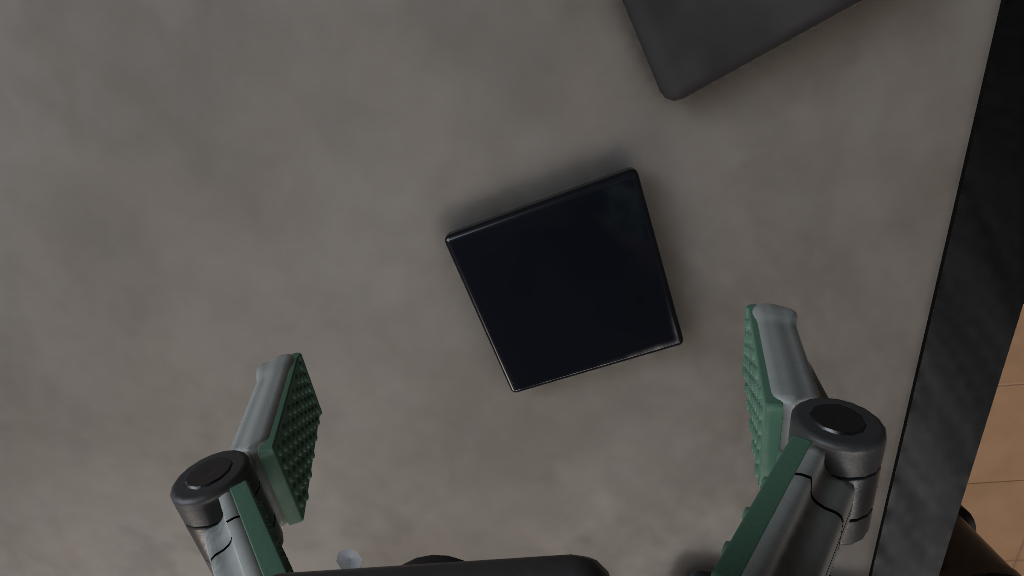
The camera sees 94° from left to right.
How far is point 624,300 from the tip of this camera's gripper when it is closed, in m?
0.087

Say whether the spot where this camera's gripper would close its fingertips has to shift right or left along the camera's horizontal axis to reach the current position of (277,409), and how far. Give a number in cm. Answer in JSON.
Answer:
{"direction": "left", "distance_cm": 6.5}

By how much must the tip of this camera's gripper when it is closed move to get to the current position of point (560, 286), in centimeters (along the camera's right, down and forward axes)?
(2.0, -2.4, 6.7)

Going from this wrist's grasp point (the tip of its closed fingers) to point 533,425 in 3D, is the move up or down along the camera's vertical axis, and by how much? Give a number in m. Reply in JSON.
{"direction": "down", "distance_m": 0.053}

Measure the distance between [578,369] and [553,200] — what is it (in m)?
0.086

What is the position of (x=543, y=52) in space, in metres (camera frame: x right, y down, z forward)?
(0.013, -0.095, 0.195)

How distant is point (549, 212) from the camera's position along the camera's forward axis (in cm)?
21.0

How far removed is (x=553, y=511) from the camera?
292 millimetres

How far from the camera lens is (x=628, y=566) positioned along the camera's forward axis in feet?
1.012

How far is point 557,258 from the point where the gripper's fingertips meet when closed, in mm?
74

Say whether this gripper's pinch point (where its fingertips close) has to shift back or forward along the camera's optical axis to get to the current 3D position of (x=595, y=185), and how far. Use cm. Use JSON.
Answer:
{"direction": "forward", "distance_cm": 4.9}

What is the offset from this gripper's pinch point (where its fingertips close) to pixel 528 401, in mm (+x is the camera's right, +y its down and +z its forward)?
(6, 38, 105)

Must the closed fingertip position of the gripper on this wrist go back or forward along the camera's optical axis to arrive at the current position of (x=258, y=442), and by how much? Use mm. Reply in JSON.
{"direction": "back", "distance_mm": 42}

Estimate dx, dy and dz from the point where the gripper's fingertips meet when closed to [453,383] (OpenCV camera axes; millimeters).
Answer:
(-34, 28, 102)

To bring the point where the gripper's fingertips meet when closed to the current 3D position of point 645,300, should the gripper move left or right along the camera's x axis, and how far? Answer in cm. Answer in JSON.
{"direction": "right", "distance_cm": 6.0}

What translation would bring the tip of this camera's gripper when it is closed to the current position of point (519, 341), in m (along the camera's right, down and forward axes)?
(0.001, 0.002, 0.079)

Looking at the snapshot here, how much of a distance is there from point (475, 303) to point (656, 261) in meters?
0.085

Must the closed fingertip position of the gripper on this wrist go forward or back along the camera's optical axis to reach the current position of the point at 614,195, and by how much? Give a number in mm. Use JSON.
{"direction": "forward", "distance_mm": 50}

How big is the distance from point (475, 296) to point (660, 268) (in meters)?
0.086

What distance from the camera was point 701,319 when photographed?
0.782 feet
